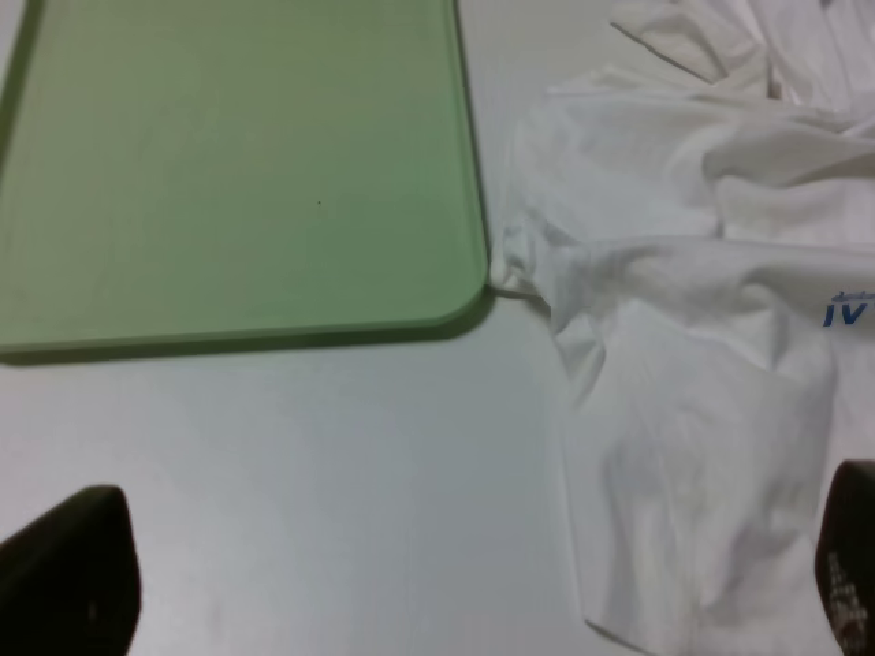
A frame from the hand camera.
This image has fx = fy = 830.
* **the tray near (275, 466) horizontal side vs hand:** Left
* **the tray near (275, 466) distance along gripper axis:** 234 mm
